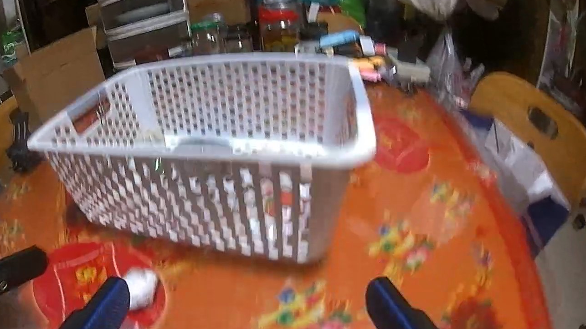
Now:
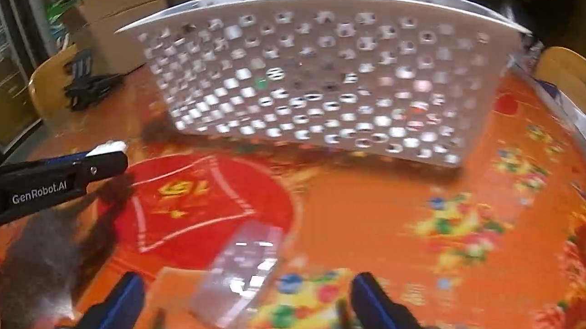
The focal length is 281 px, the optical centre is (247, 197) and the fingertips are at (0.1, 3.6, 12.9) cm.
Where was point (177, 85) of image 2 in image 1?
[81, 187]
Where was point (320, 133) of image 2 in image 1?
[188, 235]
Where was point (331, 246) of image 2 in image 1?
out of view
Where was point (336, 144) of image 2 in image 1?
[202, 243]
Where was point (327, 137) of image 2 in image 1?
[194, 238]
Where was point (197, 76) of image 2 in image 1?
[94, 181]
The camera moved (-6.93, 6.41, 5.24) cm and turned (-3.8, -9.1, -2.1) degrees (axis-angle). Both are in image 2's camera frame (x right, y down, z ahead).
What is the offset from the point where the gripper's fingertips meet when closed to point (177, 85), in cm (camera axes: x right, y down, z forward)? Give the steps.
Match in image 1: (81, 187)
Lens distortion: too large to triangulate
Depth ≈ 21.1 cm
Right of the camera ≈ -5.7 cm
Down from the camera ≈ -9.1 cm
From the fingertips = (right, down, depth) − fingertips = (-5.7, -9.1, 21.1) − (0.1, 3.6, 12.9) = (-5.8, -12.7, 8.2) cm
Between the fingers? no
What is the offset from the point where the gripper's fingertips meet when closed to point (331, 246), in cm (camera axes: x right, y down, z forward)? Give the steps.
Match in image 1: out of view, so can't triangulate
Depth ≈ 16.0 cm
Right of the camera ≈ 5.0 cm
Down from the camera ≈ 2.9 cm
From the fingertips = (right, down, depth) − fingertips = (5.0, 2.9, 16.0) − (0.1, 3.6, 12.9) = (4.9, -0.7, 3.1) cm
Between the fingers? no
